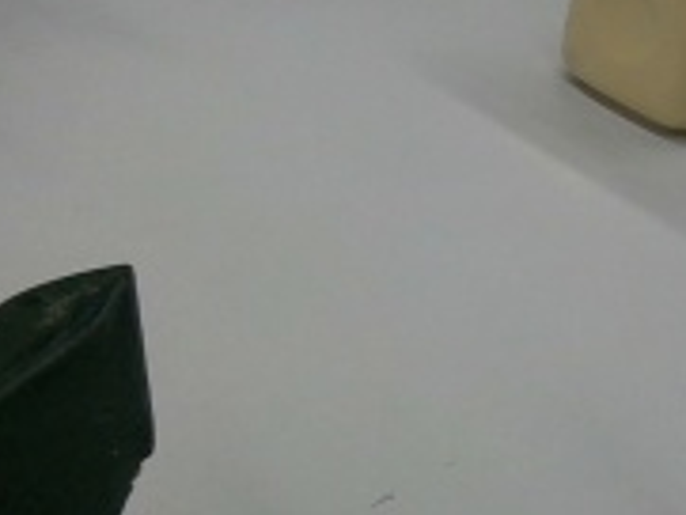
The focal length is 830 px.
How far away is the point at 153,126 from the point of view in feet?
1.066

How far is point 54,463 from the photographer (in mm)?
74

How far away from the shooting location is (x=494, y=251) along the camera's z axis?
0.266m

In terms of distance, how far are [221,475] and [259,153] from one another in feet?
0.462

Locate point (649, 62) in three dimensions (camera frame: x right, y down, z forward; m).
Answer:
(0.119, -0.076, 0.306)

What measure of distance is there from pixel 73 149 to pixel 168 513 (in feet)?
0.535

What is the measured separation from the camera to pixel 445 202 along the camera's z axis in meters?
0.287

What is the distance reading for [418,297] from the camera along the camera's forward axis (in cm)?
24.9

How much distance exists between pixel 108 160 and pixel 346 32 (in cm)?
13.9

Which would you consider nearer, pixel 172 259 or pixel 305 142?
pixel 172 259

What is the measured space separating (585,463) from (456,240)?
0.093 m

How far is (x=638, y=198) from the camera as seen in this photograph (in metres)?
0.287

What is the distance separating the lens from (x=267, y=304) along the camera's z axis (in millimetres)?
249

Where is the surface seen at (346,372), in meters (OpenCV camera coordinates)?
(0.002, 0.031, 0.227)

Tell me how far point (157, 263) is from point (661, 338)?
0.154 m

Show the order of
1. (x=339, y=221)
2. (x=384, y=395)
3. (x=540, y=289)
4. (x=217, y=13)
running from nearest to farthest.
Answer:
(x=384, y=395) → (x=540, y=289) → (x=339, y=221) → (x=217, y=13)

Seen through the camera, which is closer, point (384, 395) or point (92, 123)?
point (384, 395)

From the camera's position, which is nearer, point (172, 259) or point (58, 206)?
point (172, 259)

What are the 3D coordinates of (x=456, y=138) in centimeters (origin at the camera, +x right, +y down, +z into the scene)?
(4.5, -4.7, 31.9)

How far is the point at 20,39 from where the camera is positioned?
1.250ft

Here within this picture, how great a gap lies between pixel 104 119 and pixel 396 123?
111mm

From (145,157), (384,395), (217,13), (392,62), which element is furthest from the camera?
(217,13)

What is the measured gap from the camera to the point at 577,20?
330mm
